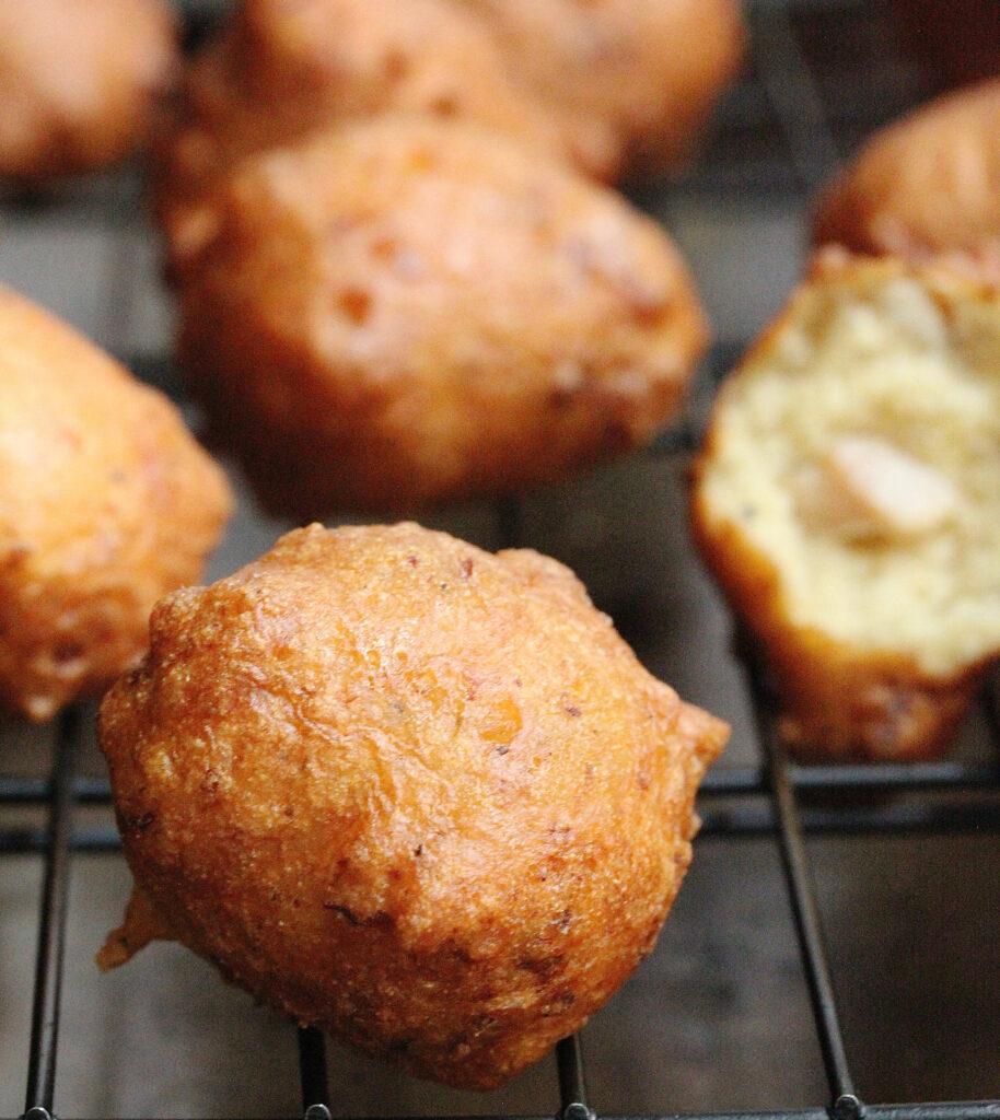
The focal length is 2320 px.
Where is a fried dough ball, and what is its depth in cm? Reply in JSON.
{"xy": [405, 792], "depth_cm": 17.2}
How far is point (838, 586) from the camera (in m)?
0.222
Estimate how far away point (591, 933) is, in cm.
17.7
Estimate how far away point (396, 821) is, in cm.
17.1
